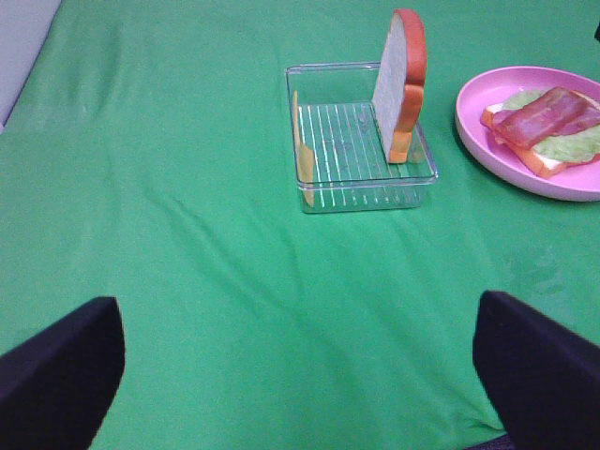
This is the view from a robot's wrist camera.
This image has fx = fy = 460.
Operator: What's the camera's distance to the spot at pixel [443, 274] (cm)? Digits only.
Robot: 41.8
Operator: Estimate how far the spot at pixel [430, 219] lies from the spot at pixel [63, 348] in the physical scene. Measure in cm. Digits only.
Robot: 40.7
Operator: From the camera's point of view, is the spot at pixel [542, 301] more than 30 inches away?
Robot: Nope.
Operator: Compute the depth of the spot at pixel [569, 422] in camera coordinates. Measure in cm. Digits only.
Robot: 8.4
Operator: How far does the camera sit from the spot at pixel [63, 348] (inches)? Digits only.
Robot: 3.6
